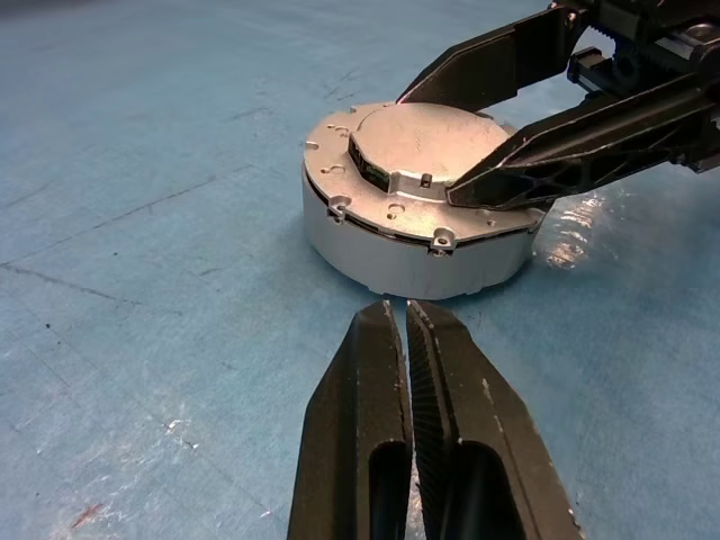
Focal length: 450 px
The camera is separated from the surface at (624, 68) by 156 mm.
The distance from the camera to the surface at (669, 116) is 125 mm.
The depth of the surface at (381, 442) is 60 mm.
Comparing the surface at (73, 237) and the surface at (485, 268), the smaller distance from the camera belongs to the surface at (485, 268).
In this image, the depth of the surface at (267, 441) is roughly 127 mm.
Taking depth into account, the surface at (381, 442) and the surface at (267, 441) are 77 mm apart.
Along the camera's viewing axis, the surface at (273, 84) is 313 mm out.
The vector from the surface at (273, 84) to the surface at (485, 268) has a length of 233 mm.
